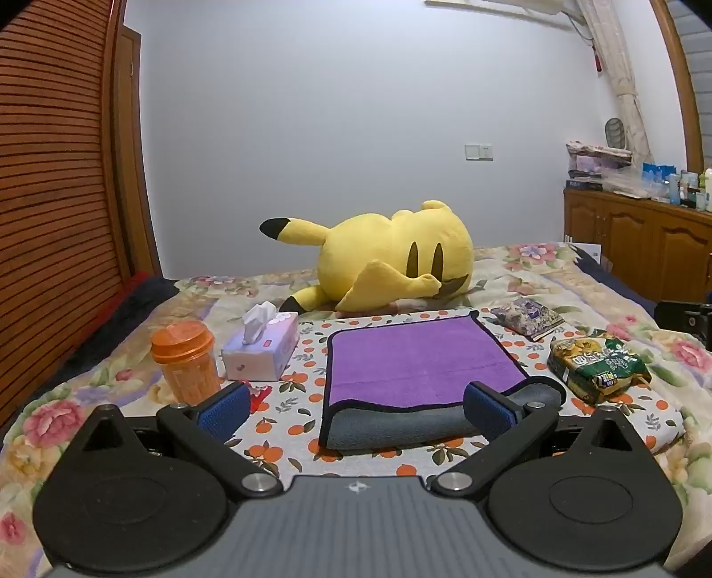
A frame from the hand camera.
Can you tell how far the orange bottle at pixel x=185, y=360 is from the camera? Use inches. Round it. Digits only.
13
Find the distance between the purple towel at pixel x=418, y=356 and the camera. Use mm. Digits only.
518
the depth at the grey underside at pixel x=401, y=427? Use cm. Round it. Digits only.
34
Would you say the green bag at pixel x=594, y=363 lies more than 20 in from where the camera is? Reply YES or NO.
NO.
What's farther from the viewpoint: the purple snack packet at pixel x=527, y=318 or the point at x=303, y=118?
point at x=303, y=118
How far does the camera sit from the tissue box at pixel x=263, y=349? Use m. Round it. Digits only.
0.47
